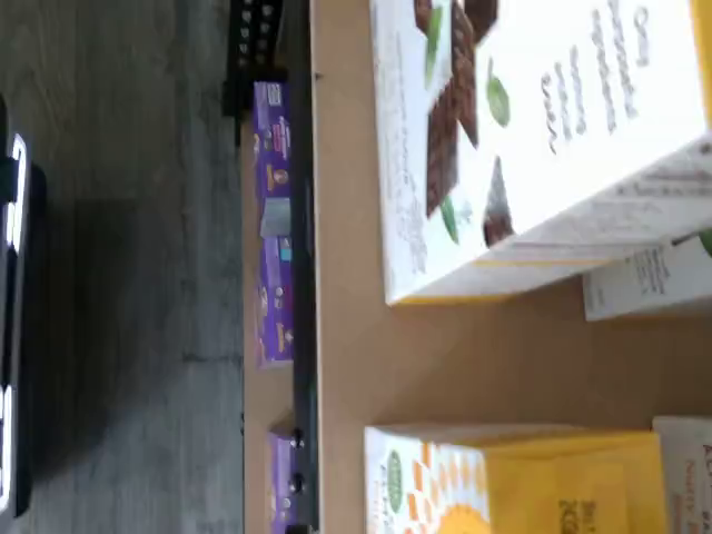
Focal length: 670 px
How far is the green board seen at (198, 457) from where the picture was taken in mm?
I can't answer that: there isn't a green board in the photo.
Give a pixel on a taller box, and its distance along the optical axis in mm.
(533, 134), 152 mm
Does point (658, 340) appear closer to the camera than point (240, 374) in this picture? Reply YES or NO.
YES
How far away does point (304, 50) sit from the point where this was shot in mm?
It's 324 mm away.
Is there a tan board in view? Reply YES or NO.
YES
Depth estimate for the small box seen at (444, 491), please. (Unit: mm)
The camera is 173 mm from the small box seen at (444, 491).
